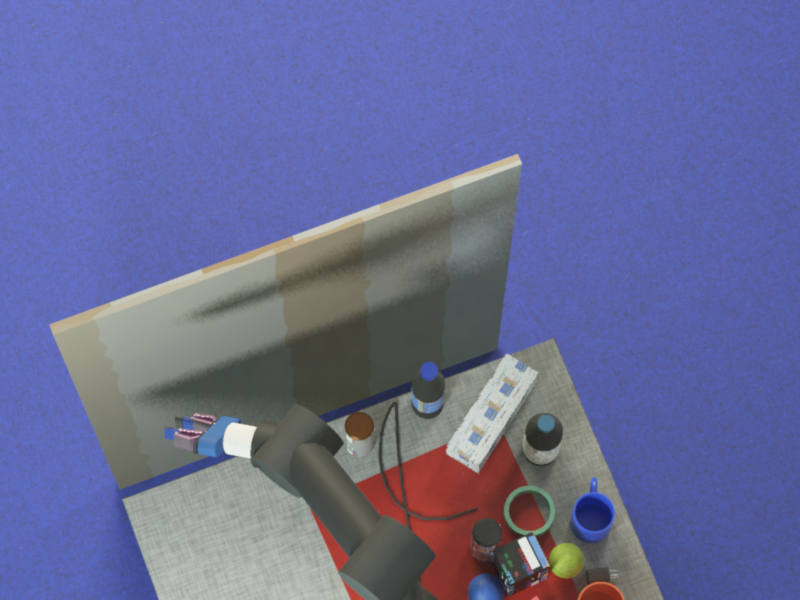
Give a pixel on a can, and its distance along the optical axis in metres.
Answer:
[359, 434], 4.907 metres

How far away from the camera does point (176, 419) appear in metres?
4.791

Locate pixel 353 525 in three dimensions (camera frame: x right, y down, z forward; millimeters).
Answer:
(-76, 368, 4484)

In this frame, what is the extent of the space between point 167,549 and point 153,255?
1193 millimetres

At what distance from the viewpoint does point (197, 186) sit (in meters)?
6.081

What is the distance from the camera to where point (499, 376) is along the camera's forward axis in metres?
5.009

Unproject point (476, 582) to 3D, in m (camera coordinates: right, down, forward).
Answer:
(0.137, 0.504, 4.907)

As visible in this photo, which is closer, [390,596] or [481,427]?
[390,596]

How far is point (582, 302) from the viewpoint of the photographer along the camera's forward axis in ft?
19.702

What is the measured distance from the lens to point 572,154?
6.104 metres

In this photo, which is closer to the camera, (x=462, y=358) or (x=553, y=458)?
(x=553, y=458)

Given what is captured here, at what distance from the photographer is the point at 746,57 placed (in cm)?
617.2

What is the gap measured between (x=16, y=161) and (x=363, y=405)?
952 millimetres

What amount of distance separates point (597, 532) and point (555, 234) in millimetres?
1279

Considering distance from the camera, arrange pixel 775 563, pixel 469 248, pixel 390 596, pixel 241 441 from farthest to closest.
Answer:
pixel 775 563 → pixel 469 248 → pixel 241 441 → pixel 390 596

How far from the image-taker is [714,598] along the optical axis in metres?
5.817

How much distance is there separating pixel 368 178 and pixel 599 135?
0.524 metres

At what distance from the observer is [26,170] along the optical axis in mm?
6091

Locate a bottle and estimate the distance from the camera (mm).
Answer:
(428,391), 4901 mm
